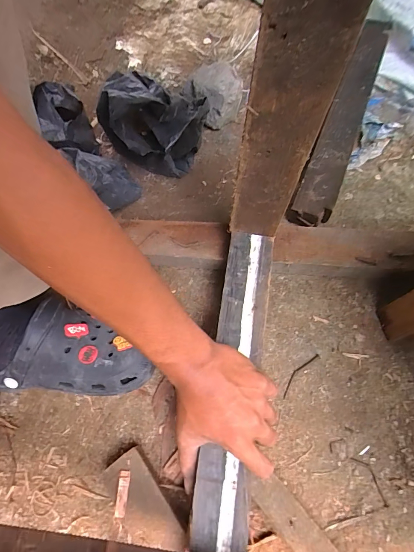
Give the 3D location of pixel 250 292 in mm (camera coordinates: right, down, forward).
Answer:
(53, 19, 390)

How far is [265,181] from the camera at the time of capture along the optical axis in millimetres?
331

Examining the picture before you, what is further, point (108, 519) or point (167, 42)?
point (167, 42)

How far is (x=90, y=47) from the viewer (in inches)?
29.82

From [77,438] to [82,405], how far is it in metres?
0.038

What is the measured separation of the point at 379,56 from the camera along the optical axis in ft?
2.043

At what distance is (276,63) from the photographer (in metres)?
0.226

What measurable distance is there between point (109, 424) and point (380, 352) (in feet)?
1.167

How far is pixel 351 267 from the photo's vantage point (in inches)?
17.11

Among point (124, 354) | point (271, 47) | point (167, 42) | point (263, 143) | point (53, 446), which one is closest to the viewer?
point (271, 47)

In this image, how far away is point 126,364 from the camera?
0.354 m

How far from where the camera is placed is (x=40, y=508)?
367 mm

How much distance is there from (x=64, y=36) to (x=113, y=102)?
561 mm

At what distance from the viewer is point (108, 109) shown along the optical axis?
0.424 m

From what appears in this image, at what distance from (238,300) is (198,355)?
10.0 centimetres

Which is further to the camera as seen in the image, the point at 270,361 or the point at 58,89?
the point at 58,89

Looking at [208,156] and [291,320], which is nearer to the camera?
[291,320]

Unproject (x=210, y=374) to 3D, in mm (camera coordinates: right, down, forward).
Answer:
(3, 95, 314)

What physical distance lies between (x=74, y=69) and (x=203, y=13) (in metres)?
0.333

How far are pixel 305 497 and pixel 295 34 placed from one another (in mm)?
432

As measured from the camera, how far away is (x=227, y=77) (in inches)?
21.98

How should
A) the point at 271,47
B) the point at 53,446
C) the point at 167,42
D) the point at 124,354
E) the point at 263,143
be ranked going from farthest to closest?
the point at 167,42
the point at 53,446
the point at 124,354
the point at 263,143
the point at 271,47

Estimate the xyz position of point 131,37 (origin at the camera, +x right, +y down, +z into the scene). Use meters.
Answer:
(-0.174, -0.552, 0.750)
